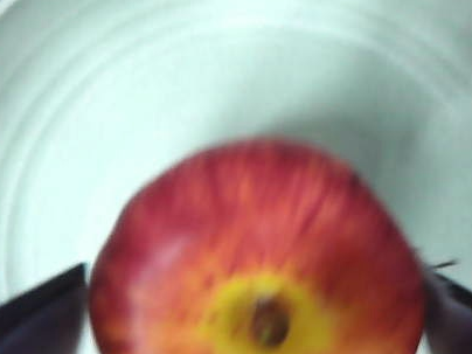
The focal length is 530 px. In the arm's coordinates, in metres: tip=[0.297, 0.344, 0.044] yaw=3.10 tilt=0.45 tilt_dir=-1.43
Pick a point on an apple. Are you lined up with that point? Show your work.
Apple: pixel (258, 296)
Going straight down, the gripper lands at: (255, 277)
Gap right in the image ≈ 0.004 m
Gap up in the image ≈ 0.002 m
Image right, in the arm's axes = (cos(yaw), sin(yaw)) = (cos(3.10), sin(3.10)) = (-0.999, 0.042)
Image up, in the arm's axes = (-sin(yaw), cos(yaw)) = (-0.042, -0.999)
Move = gap right × image right + gap up × image up = 0.004 × (-0.999, 0.042) + 0.002 × (-0.042, -0.999) = (-0.004, -0.002) m
Target = tip + move = (0.297, 0.344) + (-0.004, -0.002) = (0.293, 0.342) m
Distance to move = √((-0.004)² + (-0.002)²) = 0.004 m
Lined up (within 0.02 m)? 0.004 < 0.02, so yes
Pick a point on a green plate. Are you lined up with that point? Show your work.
Green plate: pixel (258, 50)
Going straight down, the gripper lands at: (255, 277)
Gap right in the image ≈ -0.002 m
Gap up in the image ≈ 0.067 m
Image right, in the arm's axes = (cos(yaw), sin(yaw)) = (cos(3.10), sin(3.10)) = (-0.999, 0.042)
Image up, in the arm's axes = (-sin(yaw), cos(yaw)) = (-0.042, -0.999)
Move = gap right × image right + gap up × image up = -0.002 × (-0.999, 0.042) + 0.067 × (-0.042, -0.999) = (-0.001, -0.067) m
Target = tip + move = (0.297, 0.344) + (-0.001, -0.067) = (0.296, 0.277) m
Distance to move = √((-0.001)² + (-0.067)²) = 0.067 m
Lined up (within 0.02 m)? 0.067 ≥ 0.02, so no
